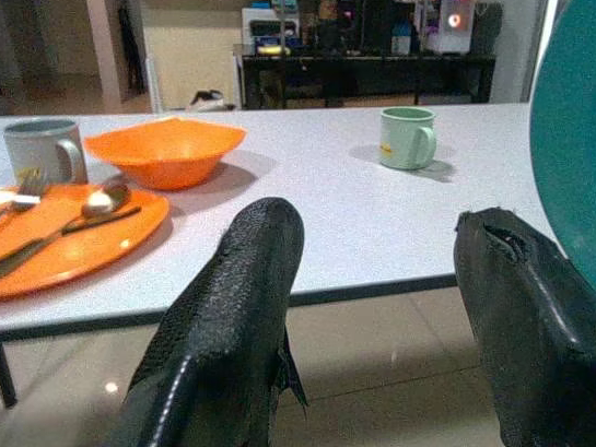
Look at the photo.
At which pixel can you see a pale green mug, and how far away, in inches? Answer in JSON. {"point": [408, 136], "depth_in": 25.1}
